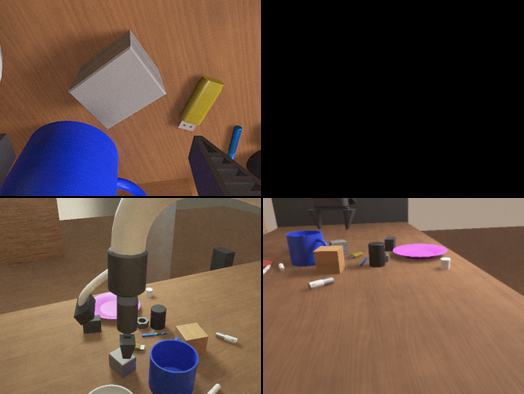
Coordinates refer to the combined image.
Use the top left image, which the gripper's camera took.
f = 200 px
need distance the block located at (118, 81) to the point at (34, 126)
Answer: approximately 109 mm
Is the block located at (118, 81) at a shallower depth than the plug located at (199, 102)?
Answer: yes
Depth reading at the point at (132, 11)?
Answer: approximately 132 mm
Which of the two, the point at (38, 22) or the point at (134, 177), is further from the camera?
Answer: the point at (134, 177)
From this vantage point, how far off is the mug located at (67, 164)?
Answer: approximately 139 mm
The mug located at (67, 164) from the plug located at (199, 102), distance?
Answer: approximately 108 mm
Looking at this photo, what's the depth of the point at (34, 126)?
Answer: approximately 180 mm
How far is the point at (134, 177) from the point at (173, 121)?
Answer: approximately 84 mm
